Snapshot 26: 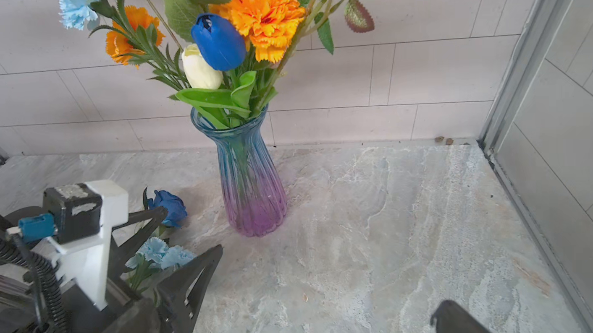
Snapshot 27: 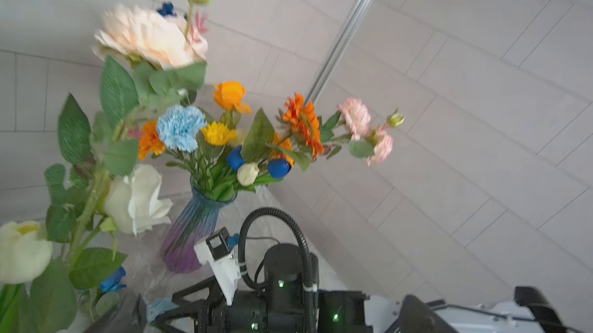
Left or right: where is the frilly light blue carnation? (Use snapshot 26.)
left
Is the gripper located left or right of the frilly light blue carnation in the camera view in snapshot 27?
right
